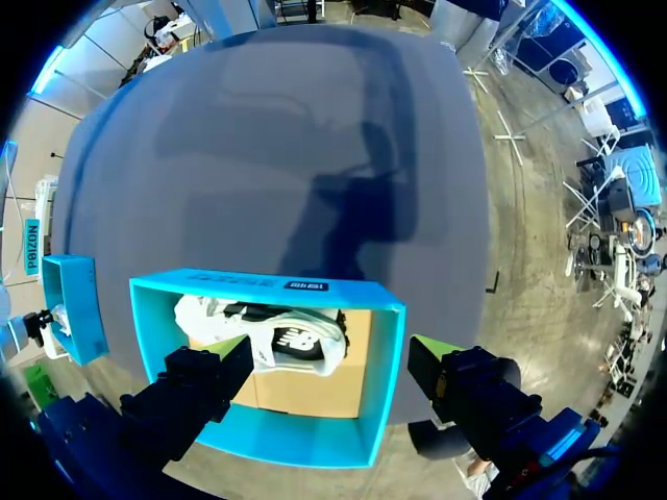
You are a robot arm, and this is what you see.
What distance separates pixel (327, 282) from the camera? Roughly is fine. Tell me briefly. Pixel (327, 282) sits about 319 mm away.
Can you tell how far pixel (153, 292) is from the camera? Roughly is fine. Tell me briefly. Pixel (153, 292) sits about 266 mm away.
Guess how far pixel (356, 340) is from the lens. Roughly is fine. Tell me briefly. That's 360 mm.
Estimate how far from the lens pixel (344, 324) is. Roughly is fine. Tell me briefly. It's about 357 mm away.
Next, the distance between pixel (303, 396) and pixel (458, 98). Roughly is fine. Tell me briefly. 718 mm or so.
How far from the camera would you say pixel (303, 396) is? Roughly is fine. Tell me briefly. 364 mm from the camera.
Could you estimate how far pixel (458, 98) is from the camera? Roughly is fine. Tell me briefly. Roughly 344 mm from the viewpoint.
